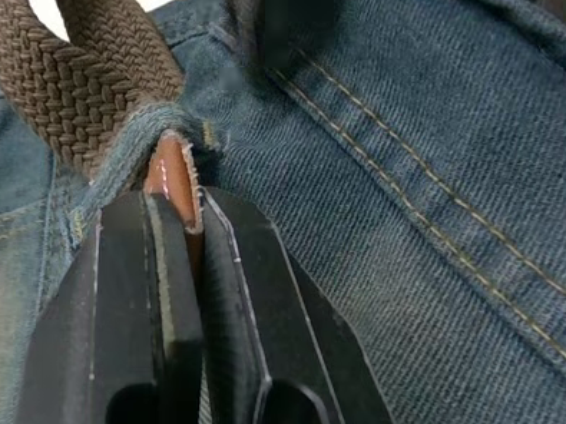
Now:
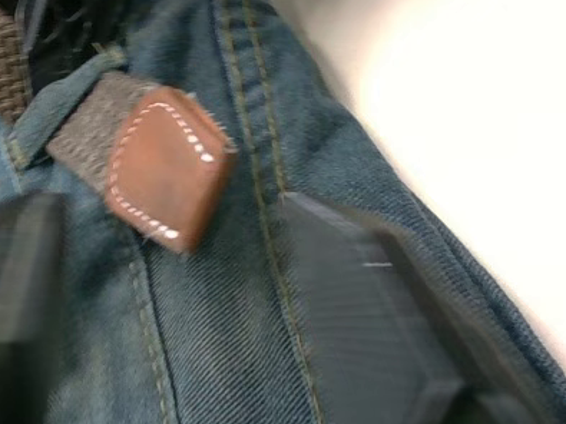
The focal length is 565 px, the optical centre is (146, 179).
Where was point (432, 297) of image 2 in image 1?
on the gripper
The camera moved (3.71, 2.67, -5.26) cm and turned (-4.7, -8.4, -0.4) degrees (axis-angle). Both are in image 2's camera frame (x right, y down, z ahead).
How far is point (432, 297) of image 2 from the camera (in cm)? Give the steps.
Same point in image 1: it moves with the camera, so can't triangulate
Depth by eye: about 6.5 cm
